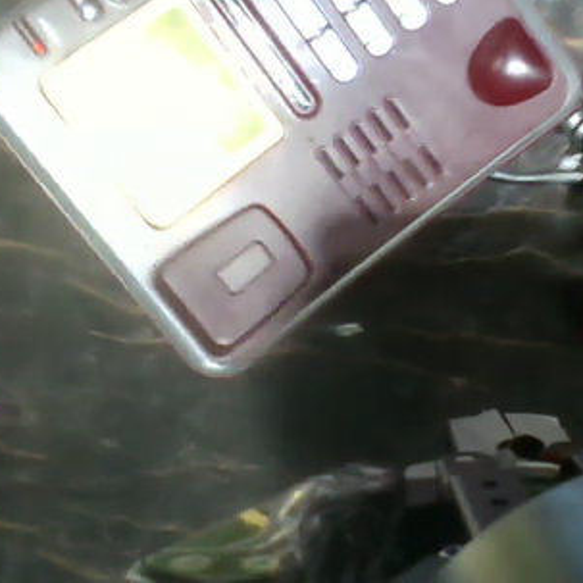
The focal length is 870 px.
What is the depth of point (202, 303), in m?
0.36
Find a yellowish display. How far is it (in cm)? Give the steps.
Position in the image: (151, 93)
Edge pixels: (105, 32), (218, 188)
Apparent size = √((218 - 105)² + (188 - 32)²) = 193 px
Physical size ≈ 7.5 cm
Depth = focal length · physical size / apparent size = 870 · 7.5 / 193 = 33.8 cm
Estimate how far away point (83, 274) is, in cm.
42.7
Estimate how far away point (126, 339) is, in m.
0.43
